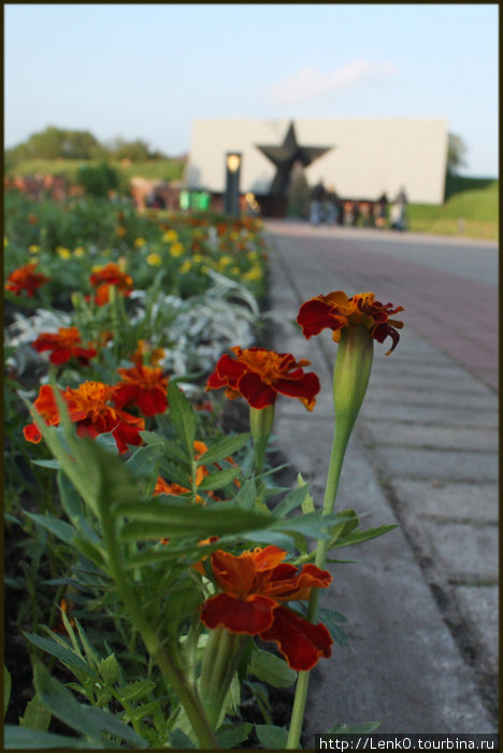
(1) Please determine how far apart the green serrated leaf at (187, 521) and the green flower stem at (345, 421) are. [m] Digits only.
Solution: 0.076
